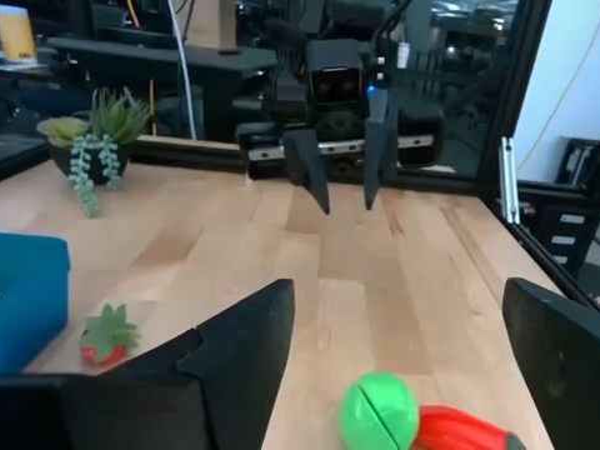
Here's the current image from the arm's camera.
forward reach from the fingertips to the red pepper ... 3.6 inches
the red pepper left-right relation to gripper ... right
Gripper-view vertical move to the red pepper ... down
